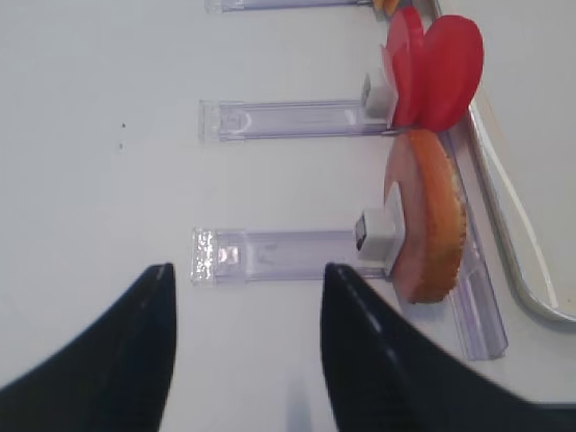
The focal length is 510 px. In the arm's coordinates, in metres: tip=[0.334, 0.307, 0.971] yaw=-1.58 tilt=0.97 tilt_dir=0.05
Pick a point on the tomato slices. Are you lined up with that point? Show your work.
Tomato slices: at (435, 70)
Spot straight below the gripper: (277, 416)
Offset right in the image ≈ 0.117 m
Offset up in the image ≈ 0.200 m
Image right, in the arm's axes = (cos(yaw), sin(yaw)) = (cos(-1.58), sin(-1.58)) = (-0.009, -1.000)
Image up, in the arm's axes = (-sin(yaw), cos(yaw)) = (1.000, -0.009)
Move = offset right · image right + offset up · image up = 0.117 · (-0.009, -1.000) + 0.200 · (1.000, -0.009) = (0.199, -0.119) m
Goal = tip + move = (0.334, 0.307) + (0.199, -0.119) = (0.533, 0.188) m
Distance to move = √(0.199² + (-0.119)²) = 0.232 m
Lined up (within 0.02 m)? 0.232 ≥ 0.02, so no
